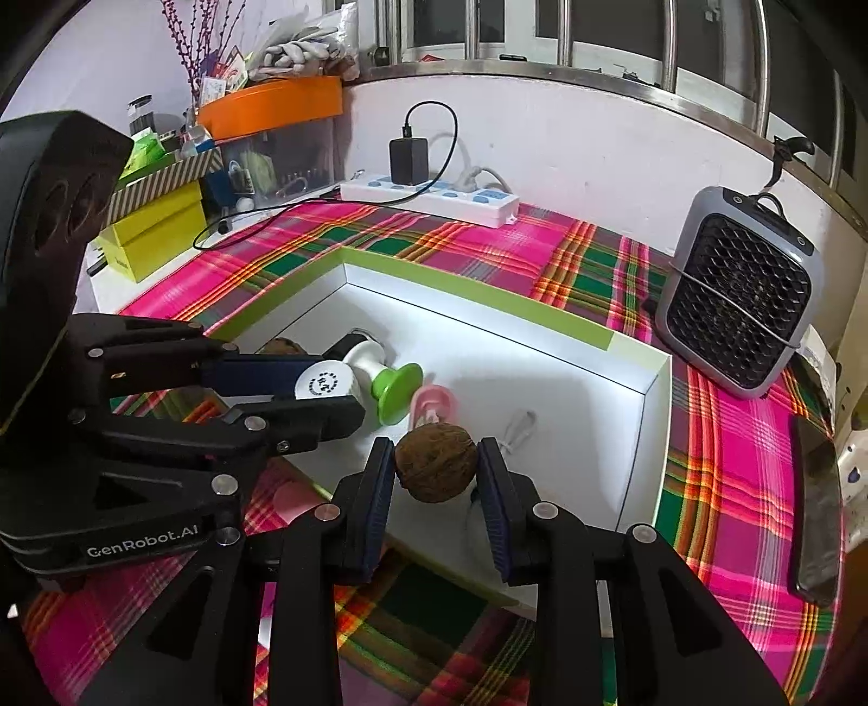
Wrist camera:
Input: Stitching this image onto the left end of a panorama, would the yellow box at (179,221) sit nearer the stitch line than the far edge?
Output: No
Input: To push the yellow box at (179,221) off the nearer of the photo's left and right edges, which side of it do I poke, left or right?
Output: Right
